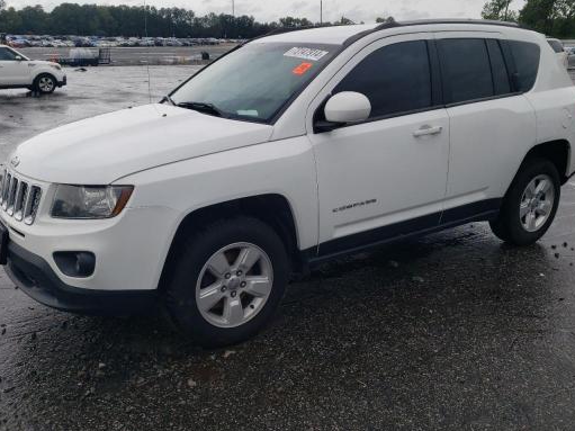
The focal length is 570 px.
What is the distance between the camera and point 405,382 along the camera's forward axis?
3181mm

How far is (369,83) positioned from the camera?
3.92 m

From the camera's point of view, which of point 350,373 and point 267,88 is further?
point 267,88

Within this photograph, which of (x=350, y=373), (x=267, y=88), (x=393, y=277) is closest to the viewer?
(x=350, y=373)

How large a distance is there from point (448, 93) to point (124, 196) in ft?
8.52

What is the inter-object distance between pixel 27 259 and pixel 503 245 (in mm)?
4077

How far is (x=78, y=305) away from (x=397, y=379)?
1786 millimetres

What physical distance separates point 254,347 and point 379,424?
1004mm

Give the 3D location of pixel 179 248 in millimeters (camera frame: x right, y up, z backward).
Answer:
(-615, -185, -3264)

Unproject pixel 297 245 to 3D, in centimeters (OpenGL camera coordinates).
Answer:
(6, -19, -367)

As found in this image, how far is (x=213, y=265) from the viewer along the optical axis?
3333 mm

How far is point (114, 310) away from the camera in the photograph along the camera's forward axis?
10.2ft

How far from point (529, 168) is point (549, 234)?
1.04 metres

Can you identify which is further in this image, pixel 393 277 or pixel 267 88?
pixel 393 277

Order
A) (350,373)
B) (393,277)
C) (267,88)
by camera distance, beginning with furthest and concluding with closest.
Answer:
(393,277) > (267,88) > (350,373)

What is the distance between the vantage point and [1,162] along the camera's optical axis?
29.3 ft

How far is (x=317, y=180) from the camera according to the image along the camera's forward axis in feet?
11.8

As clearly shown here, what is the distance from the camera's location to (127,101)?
17112mm

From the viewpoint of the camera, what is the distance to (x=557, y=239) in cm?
558

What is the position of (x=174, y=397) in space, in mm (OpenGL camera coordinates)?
(-593, -960, -3034)

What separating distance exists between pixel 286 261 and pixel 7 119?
12.3 meters

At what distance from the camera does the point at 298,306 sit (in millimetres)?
4115
